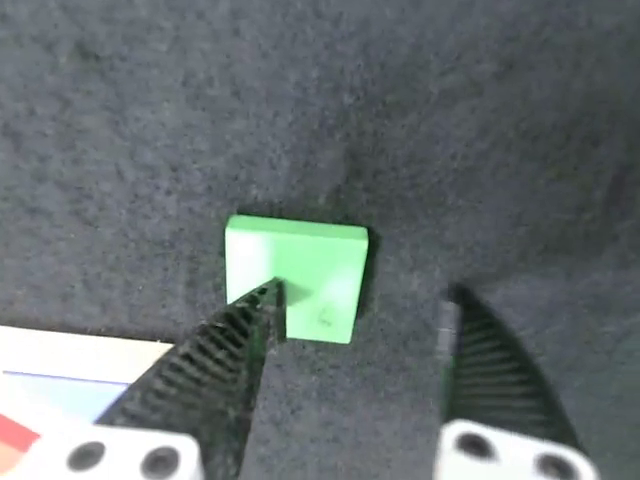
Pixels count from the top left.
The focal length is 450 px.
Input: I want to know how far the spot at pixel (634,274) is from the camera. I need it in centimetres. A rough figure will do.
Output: 12 centimetres
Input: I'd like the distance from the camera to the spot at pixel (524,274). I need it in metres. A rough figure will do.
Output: 0.13 metres
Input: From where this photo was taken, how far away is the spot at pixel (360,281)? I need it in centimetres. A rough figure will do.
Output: 12 centimetres
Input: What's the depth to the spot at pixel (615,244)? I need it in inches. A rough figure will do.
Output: 5 inches
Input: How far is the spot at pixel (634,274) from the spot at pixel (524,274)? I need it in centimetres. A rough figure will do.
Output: 3 centimetres
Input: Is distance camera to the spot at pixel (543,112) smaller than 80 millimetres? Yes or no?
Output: no
